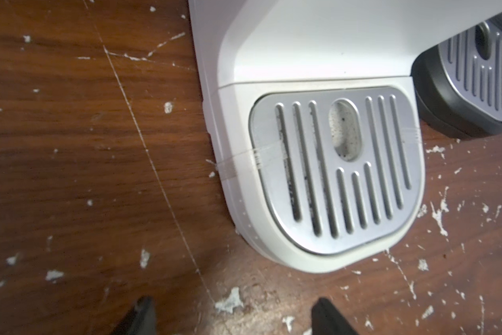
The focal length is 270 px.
<question>In this wrist-cam shot, is the white machine @ (323, 37) on the left or the right side of the fingers?</question>
<answer>Right.</answer>
<question>What advance is still needed to bring the fingertips level with the white machine @ (323, 37)? I need it in cm.</question>
<answer>Looks like 5.2 cm.</answer>
<question>How far should the fingers shift up or down, in the wrist frame, to be in line with the white machine @ (323, 37)? I need it in cm.</question>
<answer>Looks like 7.6 cm up.</answer>
